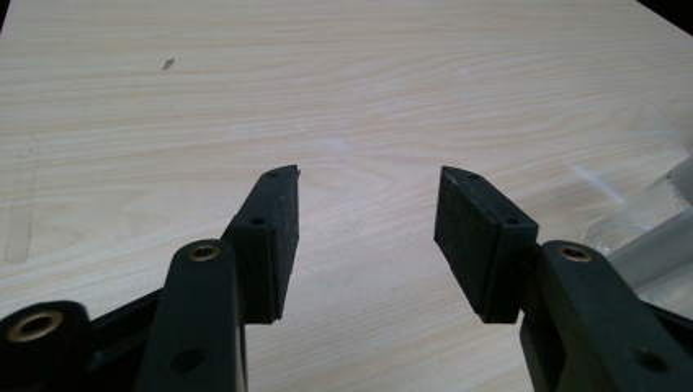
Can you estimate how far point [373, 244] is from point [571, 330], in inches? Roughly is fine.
Just about 6 inches.
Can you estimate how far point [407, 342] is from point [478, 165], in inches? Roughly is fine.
Just about 6 inches.
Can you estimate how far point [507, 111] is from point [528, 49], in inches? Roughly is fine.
Just about 5 inches.
